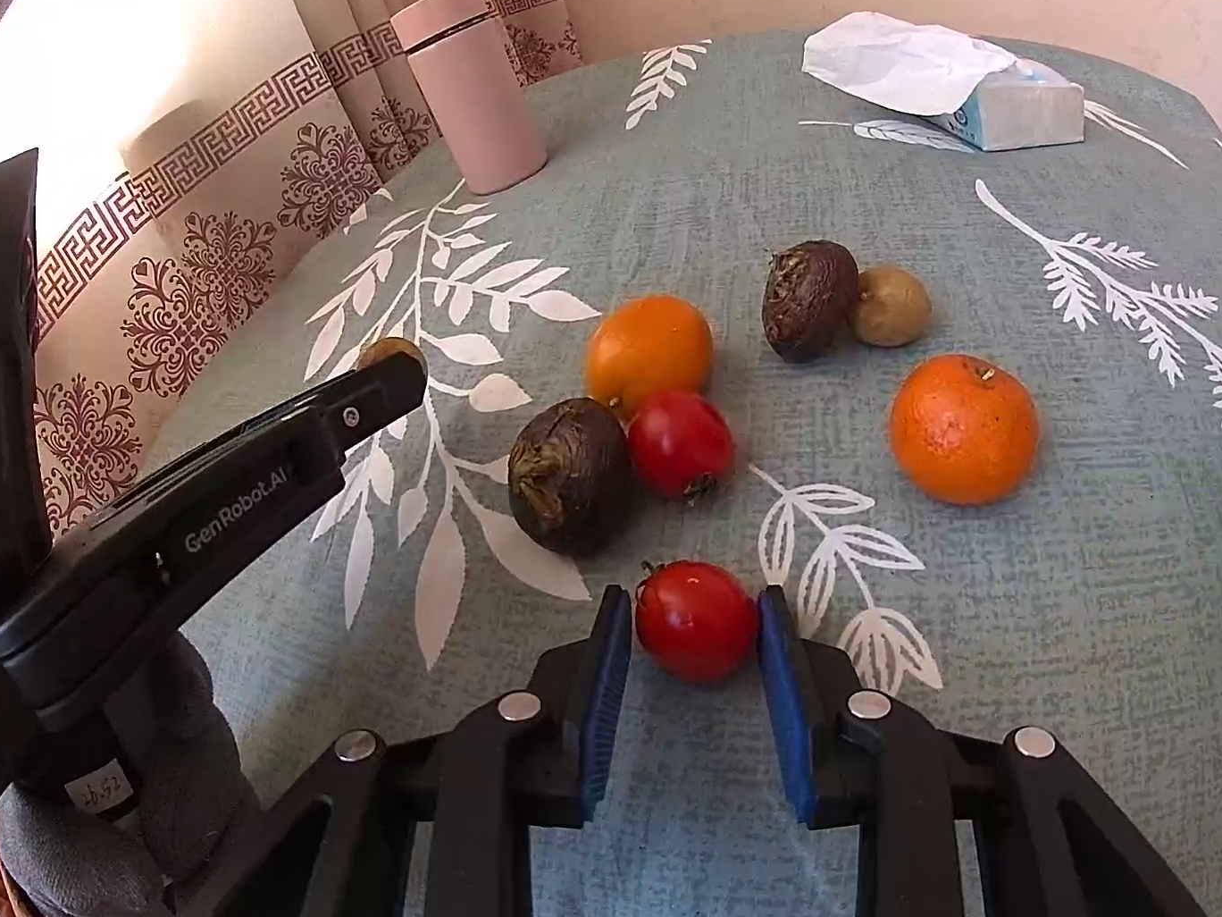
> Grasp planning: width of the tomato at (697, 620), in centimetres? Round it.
3 centimeters
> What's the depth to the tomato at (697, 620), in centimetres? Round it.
11 centimeters
